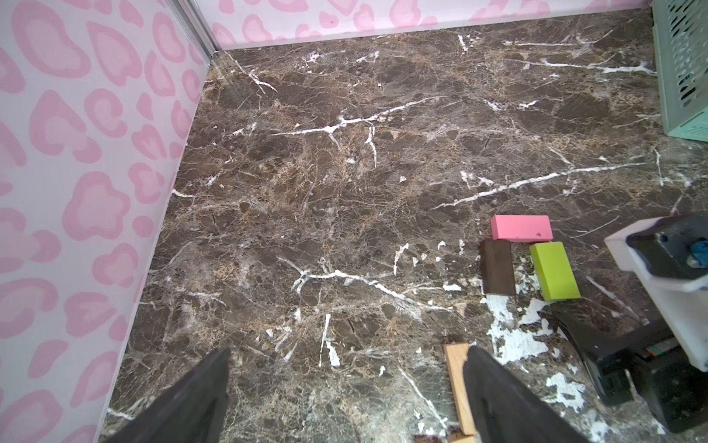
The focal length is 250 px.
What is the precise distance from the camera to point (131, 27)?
388 mm

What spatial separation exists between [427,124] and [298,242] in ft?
0.85

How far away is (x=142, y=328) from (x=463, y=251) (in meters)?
0.43

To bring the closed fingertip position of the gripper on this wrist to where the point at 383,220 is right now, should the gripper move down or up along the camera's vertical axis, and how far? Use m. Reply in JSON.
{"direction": "up", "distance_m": 0.051}

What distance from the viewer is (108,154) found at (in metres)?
0.36

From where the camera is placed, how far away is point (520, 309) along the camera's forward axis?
284mm

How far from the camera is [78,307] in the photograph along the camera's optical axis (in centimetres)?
32.2

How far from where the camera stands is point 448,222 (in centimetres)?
32.9

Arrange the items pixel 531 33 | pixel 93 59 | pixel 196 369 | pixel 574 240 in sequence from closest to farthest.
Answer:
1. pixel 196 369
2. pixel 574 240
3. pixel 93 59
4. pixel 531 33

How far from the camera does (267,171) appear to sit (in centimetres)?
39.3

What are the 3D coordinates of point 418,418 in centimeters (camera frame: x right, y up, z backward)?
(7.7, -19.6, -26.2)

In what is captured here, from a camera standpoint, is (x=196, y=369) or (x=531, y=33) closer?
(x=196, y=369)

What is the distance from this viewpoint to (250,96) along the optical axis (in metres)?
0.45

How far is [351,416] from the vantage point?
0.887 feet

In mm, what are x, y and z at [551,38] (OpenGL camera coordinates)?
(341, 282, -410)

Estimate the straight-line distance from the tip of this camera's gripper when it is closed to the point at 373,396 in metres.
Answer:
0.22

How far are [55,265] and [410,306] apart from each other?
0.43 meters

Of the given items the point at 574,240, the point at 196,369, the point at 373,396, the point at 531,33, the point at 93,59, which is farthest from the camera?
the point at 531,33

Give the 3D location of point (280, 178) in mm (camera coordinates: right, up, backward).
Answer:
(-103, 61, -385)

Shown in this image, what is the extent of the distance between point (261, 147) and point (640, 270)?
1.464ft

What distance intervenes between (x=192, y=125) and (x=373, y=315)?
1.428 feet

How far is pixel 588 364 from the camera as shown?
8.14 inches

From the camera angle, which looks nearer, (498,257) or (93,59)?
(498,257)

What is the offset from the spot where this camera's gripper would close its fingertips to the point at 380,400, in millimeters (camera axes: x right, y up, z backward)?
(37, -134, -177)

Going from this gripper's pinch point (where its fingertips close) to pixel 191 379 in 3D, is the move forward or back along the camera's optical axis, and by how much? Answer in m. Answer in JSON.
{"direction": "back", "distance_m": 0.021}

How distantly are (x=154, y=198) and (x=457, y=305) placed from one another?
49.8cm

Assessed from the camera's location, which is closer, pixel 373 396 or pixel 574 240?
pixel 373 396
